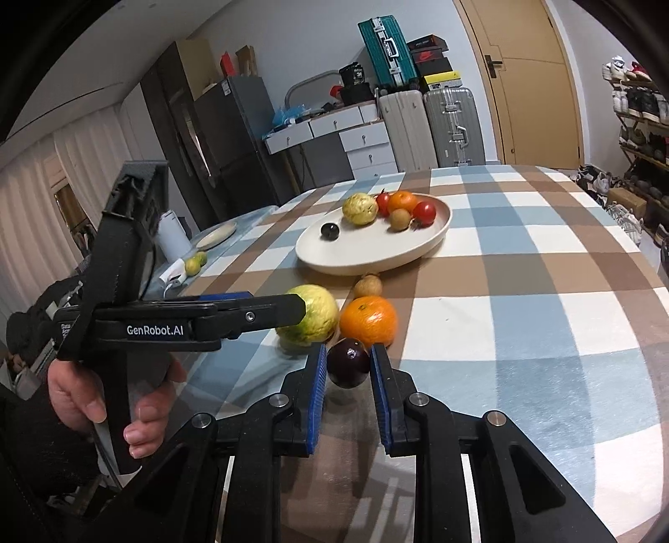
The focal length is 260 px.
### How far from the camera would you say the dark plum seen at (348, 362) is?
4.9 in

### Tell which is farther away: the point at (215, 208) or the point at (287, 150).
The point at (215, 208)

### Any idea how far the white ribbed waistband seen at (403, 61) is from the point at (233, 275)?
No white ribbed waistband in view

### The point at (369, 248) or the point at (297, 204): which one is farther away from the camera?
The point at (297, 204)

